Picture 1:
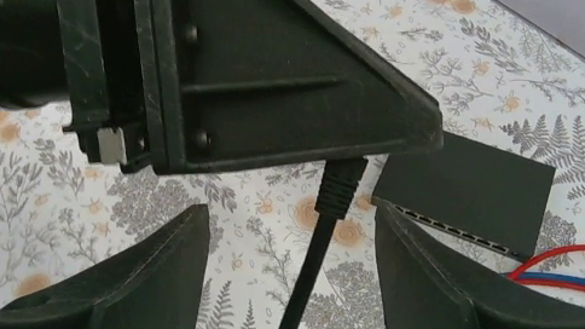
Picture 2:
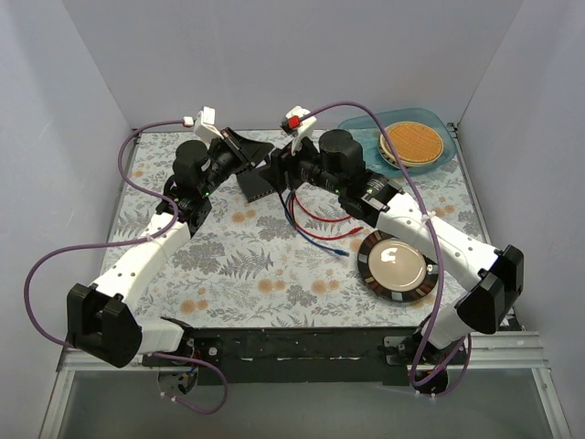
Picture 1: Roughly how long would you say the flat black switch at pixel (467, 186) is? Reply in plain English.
The length of the flat black switch at pixel (467, 186) is about 15.5 centimetres.

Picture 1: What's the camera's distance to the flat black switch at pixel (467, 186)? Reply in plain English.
The distance from the camera to the flat black switch at pixel (467, 186) comes out to 47.1 centimetres.

